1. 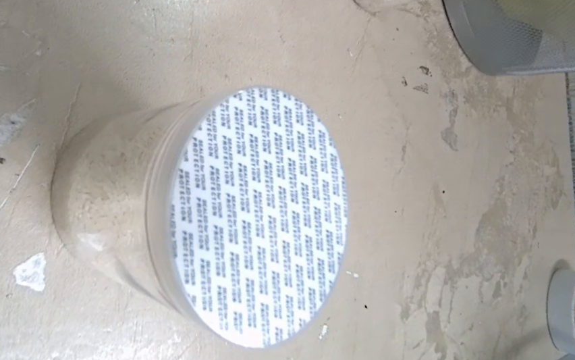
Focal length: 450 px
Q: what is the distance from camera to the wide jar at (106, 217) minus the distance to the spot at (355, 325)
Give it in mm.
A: -224
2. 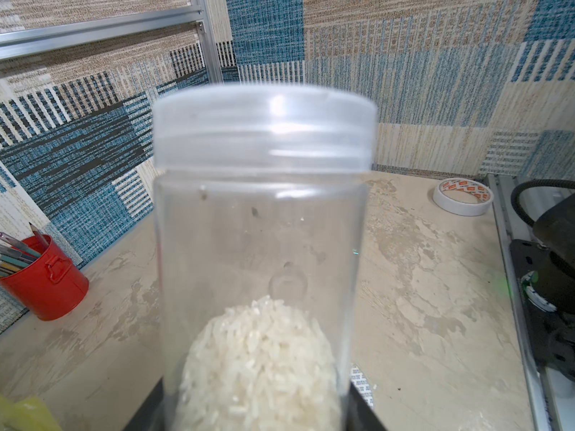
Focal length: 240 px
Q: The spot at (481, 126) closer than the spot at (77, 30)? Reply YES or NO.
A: NO
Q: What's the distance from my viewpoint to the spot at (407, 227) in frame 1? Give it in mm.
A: 435
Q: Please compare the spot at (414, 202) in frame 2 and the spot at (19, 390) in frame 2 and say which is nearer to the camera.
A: spot at (19, 390) in frame 2
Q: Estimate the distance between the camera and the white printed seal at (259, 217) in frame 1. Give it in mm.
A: 155
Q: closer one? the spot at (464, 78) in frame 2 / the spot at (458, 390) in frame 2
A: spot at (458, 390) in frame 2
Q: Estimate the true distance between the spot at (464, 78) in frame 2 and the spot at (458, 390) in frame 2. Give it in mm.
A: 517
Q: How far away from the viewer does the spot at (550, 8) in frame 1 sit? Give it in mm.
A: 441
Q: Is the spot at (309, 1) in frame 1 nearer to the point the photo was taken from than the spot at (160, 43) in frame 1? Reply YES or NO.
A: NO
